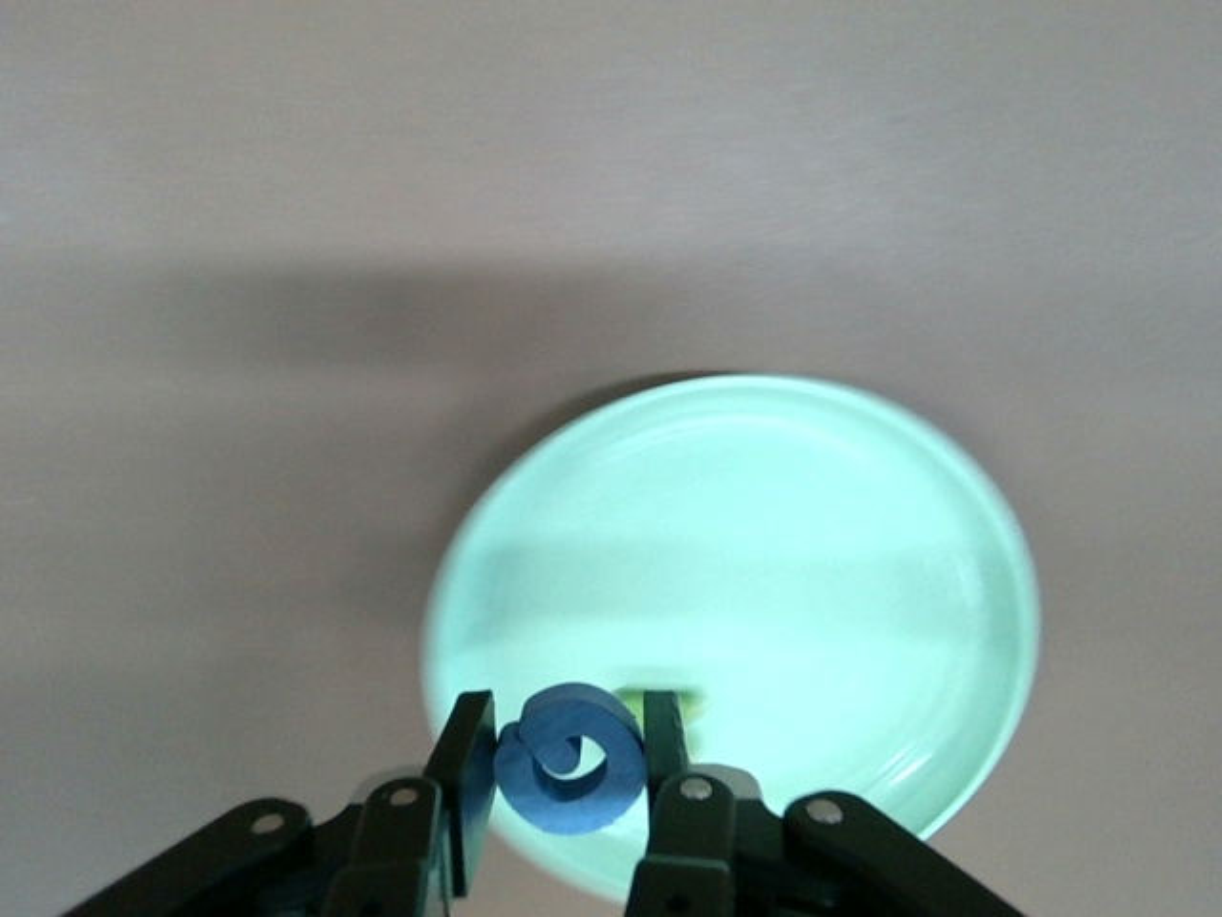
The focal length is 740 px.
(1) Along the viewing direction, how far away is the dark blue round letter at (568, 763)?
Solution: 15.2 centimetres or so.
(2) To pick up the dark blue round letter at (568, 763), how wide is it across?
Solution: I'd say 3.1 centimetres.
